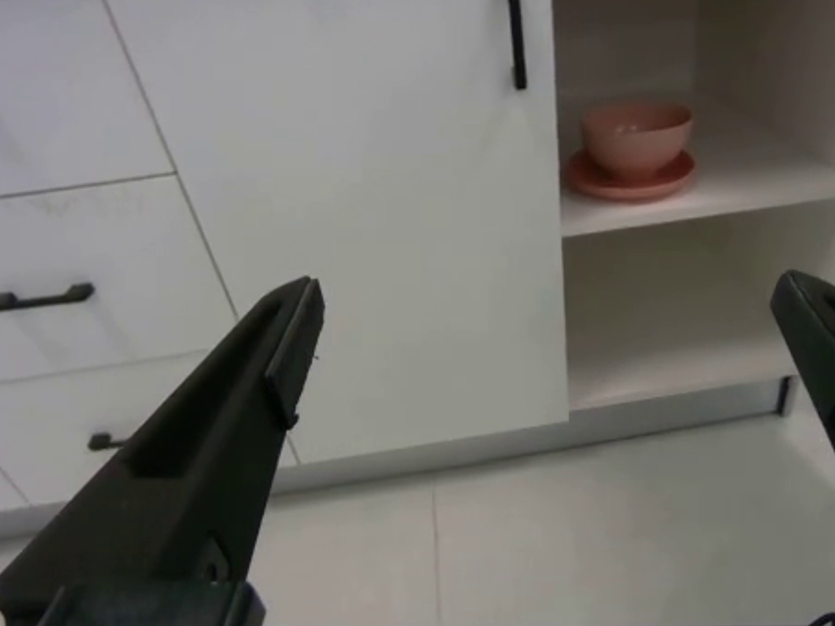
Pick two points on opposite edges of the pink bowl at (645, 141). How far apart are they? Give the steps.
Real size ≈ 12.9 cm
Endpoints: (584, 141), (686, 141)
Size in pixels = 686 − 584 = 102 px
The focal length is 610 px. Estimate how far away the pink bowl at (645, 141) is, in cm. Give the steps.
Distance = focal length × real size / size in pixels = 610 × 12.9 / 102 = 77.1 cm
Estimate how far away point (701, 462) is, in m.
0.94
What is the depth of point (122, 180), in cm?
61.8
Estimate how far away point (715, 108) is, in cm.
102.2
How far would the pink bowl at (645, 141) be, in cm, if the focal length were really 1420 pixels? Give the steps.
Distance = focal length × real size / size in pixels = 1420 × 12.9 / 102 = 179.6 cm
